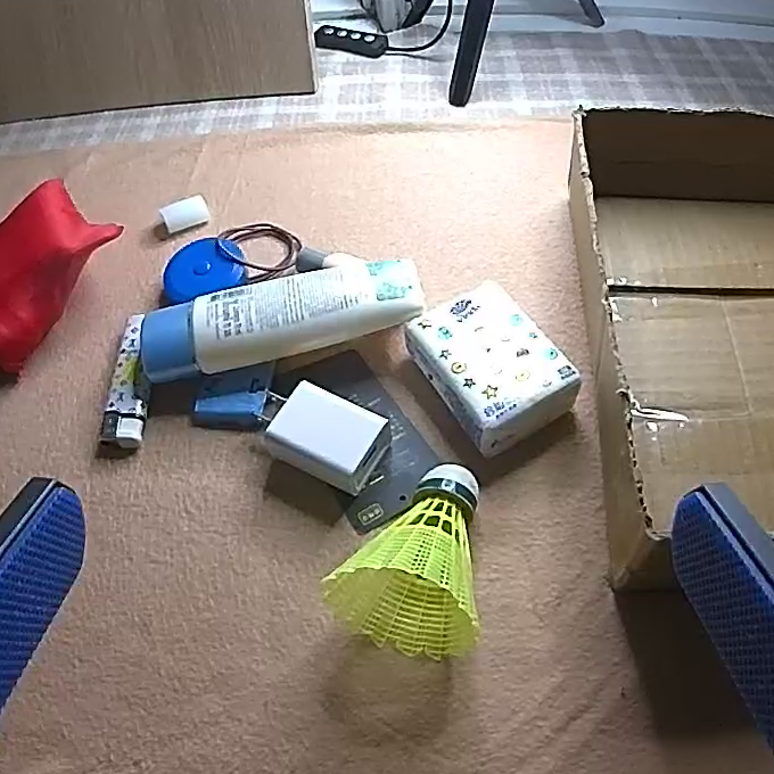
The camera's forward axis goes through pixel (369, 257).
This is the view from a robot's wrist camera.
How many centimetres is the charger from the camera along each axis? The axes are x right, y forward, z up; give signed x, y, z. -> -1.7, 30.3, -6.9
Report the vector from the camera to the blue disc as three numbers in centimetres, with axes x right, y forward, z up. -> -9.8, 39.7, 1.0
From the gripper camera's point of view, where exactly is the shuttlecock? Please answer with x, y, z in centimetres using the axes x right, y forward, z up. -> 0.9, 23.3, -10.9
